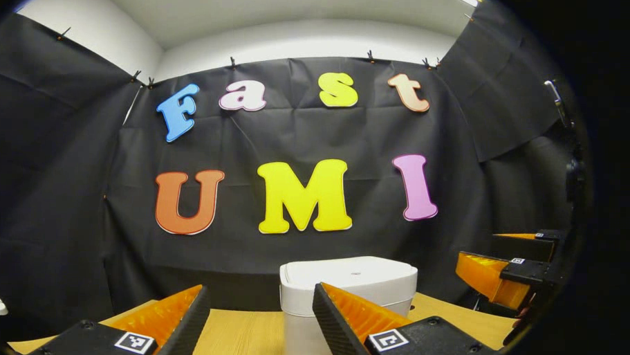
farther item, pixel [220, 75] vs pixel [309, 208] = pixel [220, 75]
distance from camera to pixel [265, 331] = 0.464 m
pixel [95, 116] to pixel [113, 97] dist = 0.179 m
